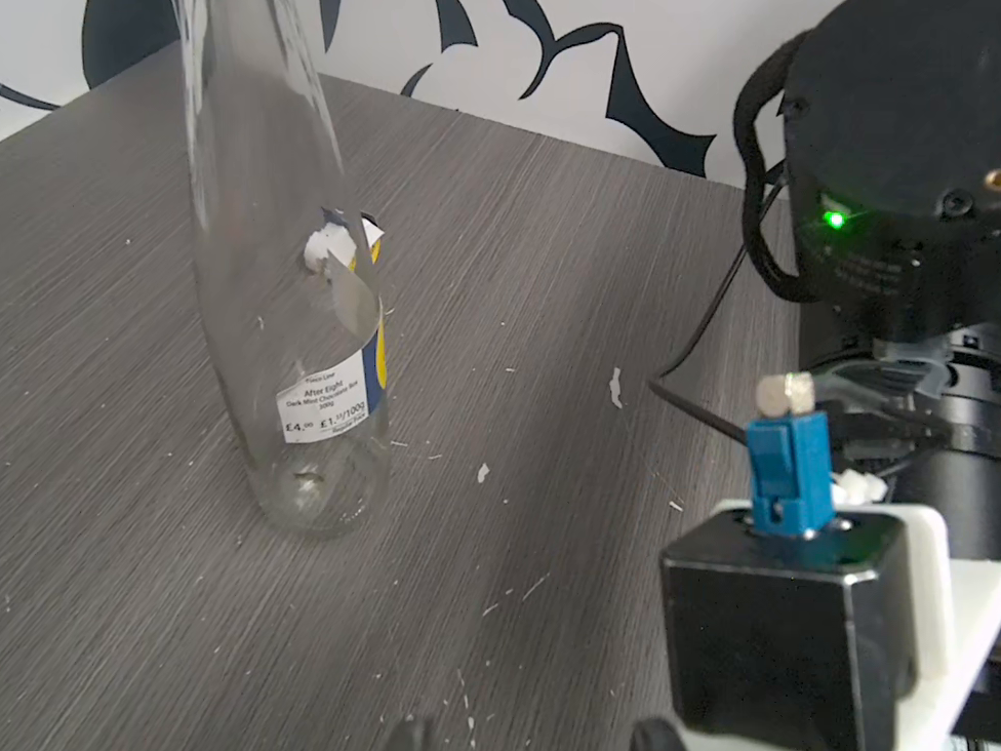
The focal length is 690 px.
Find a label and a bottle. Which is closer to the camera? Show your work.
Label: at (335, 395), depth ≈ 29.8 cm
Bottle: at (288, 276), depth ≈ 26.3 cm
Compare the depths: 26.3 < 29.8
Closer: bottle
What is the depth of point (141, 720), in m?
0.30
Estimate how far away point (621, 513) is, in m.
0.40
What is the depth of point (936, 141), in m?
0.12
